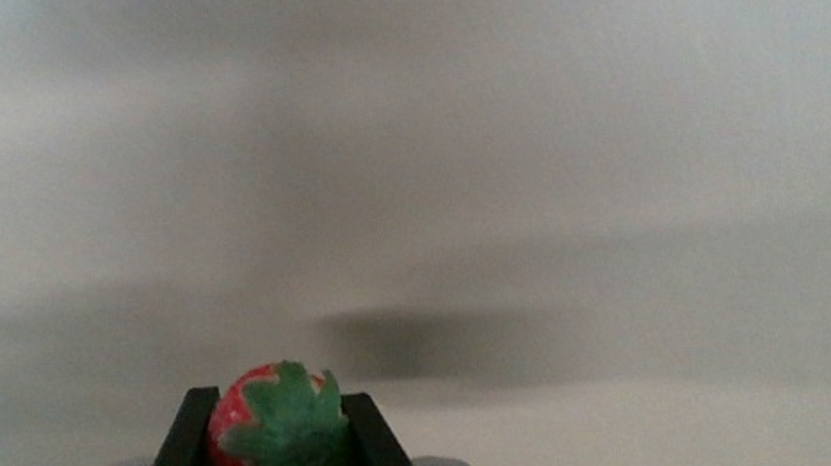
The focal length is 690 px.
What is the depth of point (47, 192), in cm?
18.0
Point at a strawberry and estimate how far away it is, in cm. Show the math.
Pixel: (280, 463)
Endpoints: (208, 460), (347, 441)
Size in pixels = √((347 - 208)² + (460 - 441)²) = 140 px
True size ≈ 2.8 cm
Depth = focal length × true size / size in pixels = 690 × 2.8 / 140 = 13.8 cm
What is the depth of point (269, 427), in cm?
13.4
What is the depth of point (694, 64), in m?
0.143
